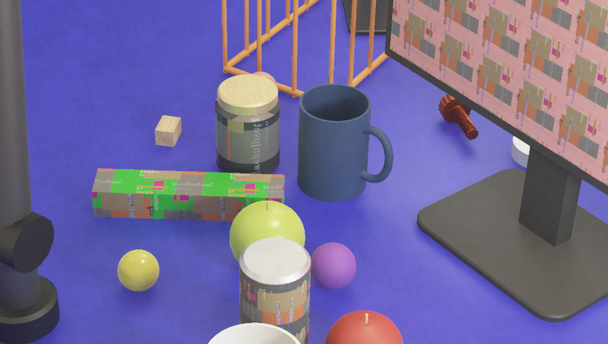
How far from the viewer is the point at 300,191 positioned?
4.690 ft

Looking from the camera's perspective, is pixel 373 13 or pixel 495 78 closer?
pixel 495 78

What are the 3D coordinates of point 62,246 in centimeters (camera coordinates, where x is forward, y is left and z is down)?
(134.0, 26.0, 8.1)

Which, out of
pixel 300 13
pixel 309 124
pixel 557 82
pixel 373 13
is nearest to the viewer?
pixel 557 82

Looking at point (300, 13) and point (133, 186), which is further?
point (300, 13)

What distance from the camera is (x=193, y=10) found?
1773mm

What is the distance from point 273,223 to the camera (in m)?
1.269

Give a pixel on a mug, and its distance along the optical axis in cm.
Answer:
(337,143), 136.7 cm

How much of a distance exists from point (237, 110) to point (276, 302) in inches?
12.56

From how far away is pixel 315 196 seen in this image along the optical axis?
1416 millimetres

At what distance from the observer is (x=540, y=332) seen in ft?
4.096

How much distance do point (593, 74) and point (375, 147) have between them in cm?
37.3

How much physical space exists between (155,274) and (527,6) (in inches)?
18.16

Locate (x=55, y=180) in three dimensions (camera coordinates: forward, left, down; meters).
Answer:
(1.437, 0.287, 0.010)

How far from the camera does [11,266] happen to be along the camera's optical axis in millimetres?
1157

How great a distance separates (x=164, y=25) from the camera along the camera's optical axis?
1736mm

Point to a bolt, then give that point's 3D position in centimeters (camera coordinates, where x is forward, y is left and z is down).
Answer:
[457,115], at (152.4, -18.9, -6.9)

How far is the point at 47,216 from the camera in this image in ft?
4.537

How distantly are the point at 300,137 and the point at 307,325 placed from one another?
28.0 centimetres
